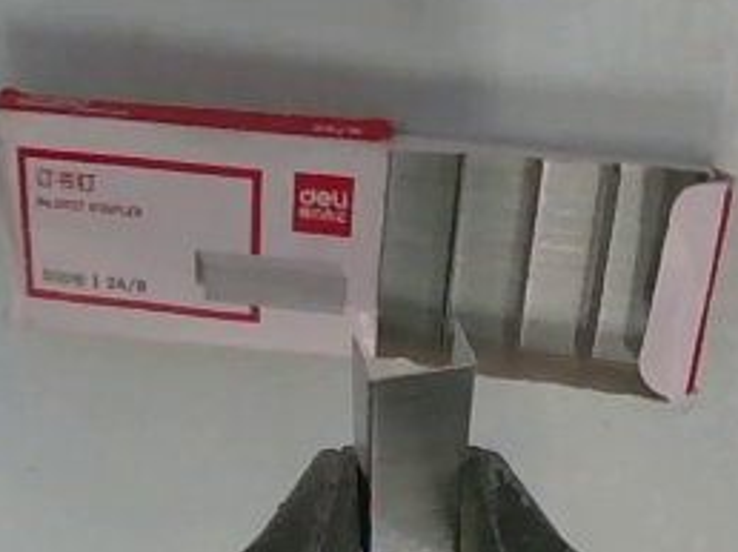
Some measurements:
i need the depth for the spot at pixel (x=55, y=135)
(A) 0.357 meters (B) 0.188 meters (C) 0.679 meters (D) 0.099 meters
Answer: B
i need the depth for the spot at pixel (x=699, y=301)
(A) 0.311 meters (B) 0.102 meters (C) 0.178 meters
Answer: C
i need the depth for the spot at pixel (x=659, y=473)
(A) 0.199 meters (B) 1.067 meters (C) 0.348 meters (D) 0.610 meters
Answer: A
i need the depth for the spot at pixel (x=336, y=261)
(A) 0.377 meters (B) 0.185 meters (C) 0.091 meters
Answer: B
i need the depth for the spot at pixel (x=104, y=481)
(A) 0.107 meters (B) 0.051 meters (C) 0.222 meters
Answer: C
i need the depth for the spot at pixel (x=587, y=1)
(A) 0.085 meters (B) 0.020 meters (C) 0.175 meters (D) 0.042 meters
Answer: C
